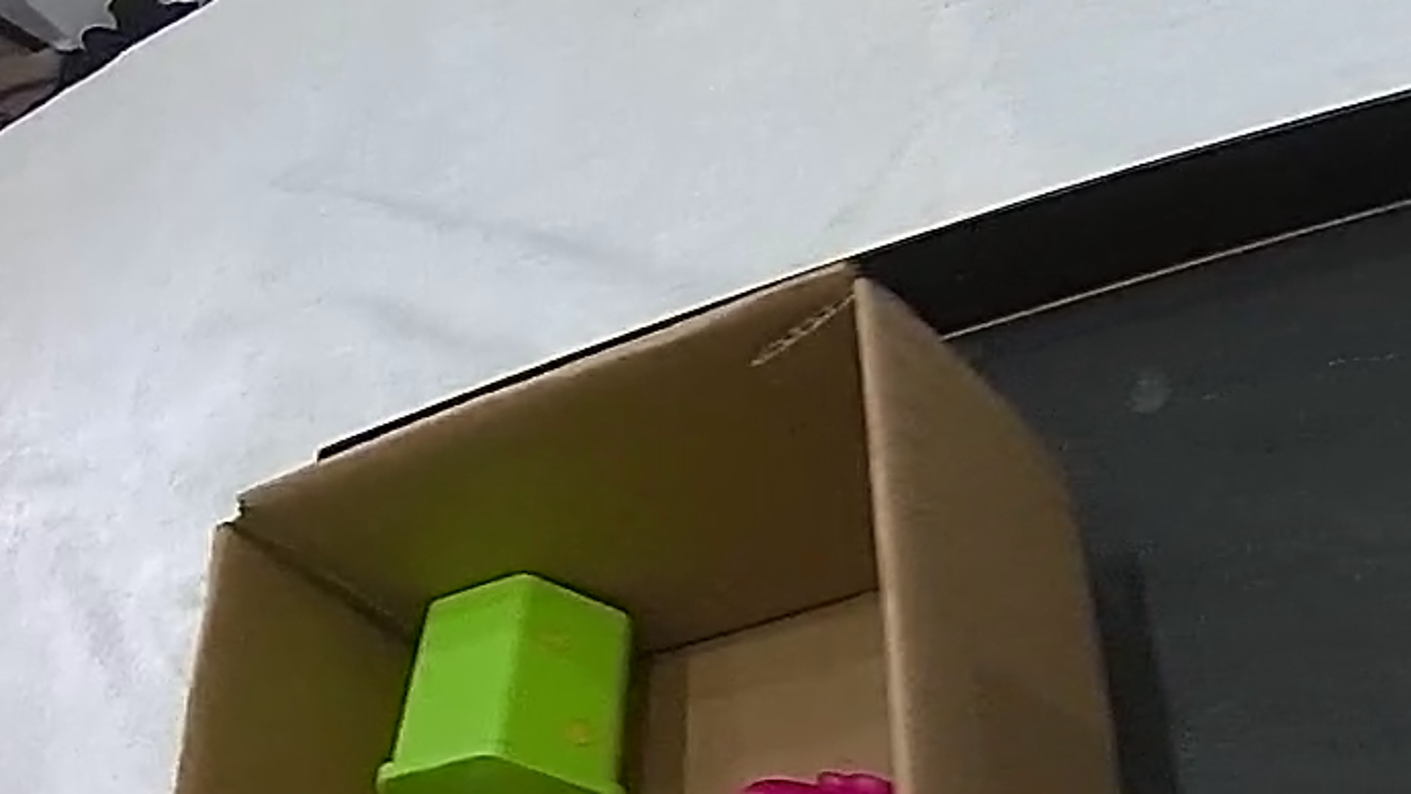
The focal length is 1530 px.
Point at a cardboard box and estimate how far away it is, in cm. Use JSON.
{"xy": [739, 465], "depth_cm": 28.2}
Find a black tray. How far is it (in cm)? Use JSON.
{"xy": [1397, 402], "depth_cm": 29.3}
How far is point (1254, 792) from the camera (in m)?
0.273
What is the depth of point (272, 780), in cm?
28.0
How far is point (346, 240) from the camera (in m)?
0.493
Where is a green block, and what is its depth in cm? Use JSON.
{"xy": [502, 770], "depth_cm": 28.2}
